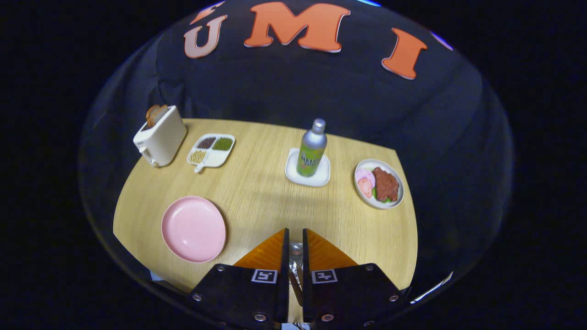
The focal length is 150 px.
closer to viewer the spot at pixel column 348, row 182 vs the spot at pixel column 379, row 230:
the spot at pixel column 379, row 230
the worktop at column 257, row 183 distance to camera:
413 mm
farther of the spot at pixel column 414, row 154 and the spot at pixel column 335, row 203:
the spot at pixel column 414, row 154
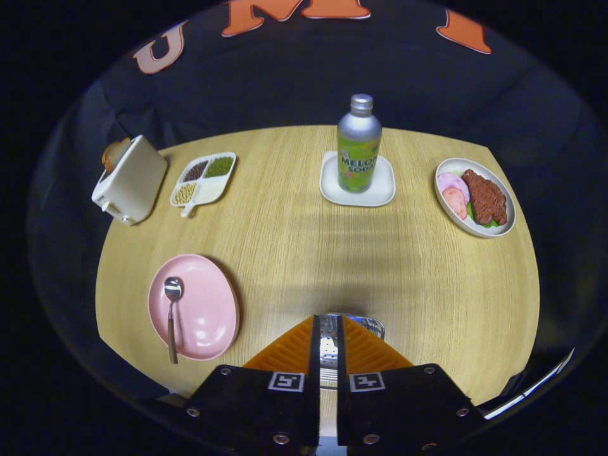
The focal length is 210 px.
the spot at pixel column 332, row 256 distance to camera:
312 mm
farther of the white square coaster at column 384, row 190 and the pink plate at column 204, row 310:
the white square coaster
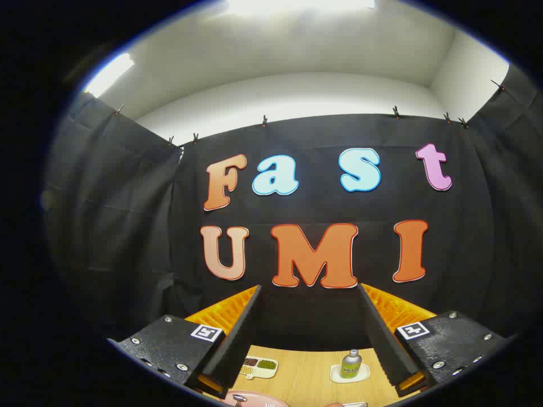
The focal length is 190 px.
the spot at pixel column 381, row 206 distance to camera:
633 mm
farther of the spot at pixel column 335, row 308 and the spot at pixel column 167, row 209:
the spot at pixel column 167, row 209
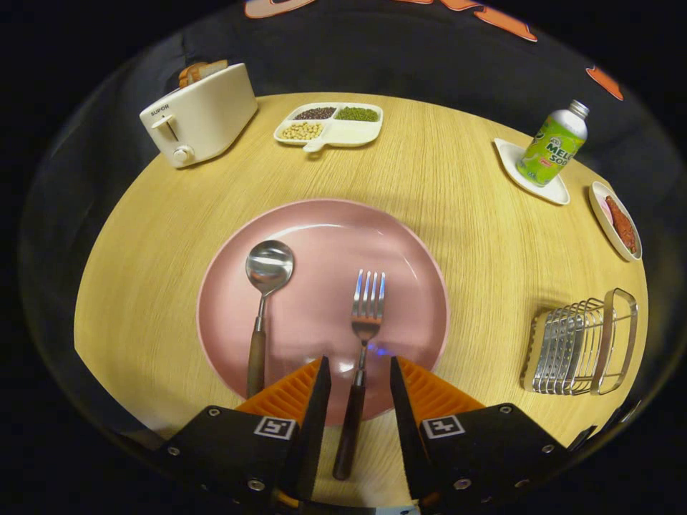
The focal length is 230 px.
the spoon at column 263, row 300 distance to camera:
190 mm
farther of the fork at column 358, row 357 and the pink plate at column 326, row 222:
the pink plate
